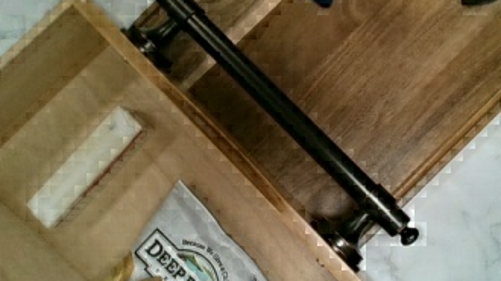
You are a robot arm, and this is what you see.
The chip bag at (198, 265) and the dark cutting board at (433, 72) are 27.3 centimeters apart.
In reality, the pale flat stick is 2.9 centimeters wide.
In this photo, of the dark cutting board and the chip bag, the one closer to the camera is the chip bag.
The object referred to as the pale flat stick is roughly 11.3 centimeters long.
